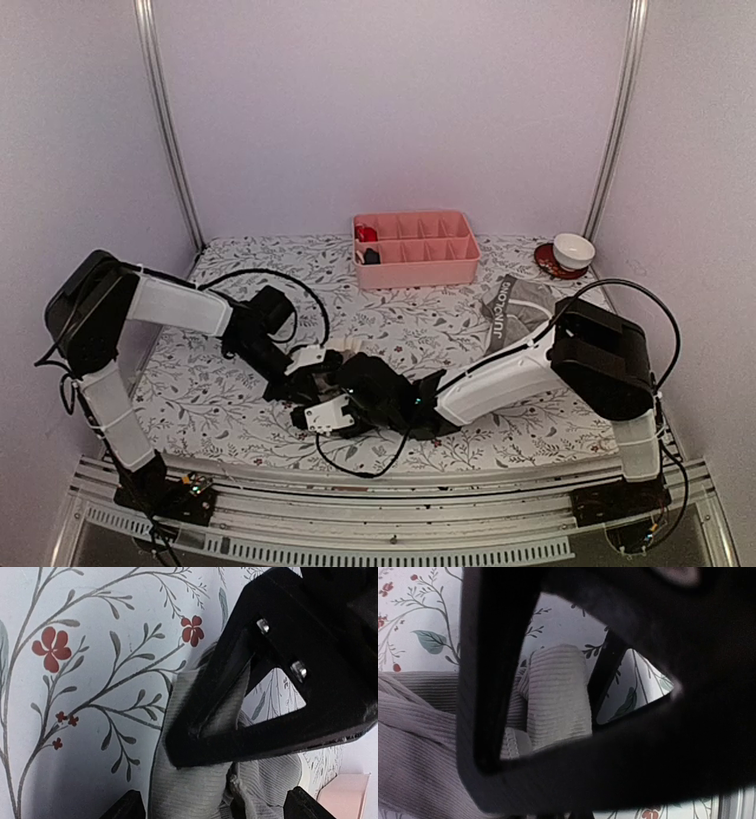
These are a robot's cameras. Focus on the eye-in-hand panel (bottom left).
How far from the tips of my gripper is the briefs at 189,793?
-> 1.1 centimeters
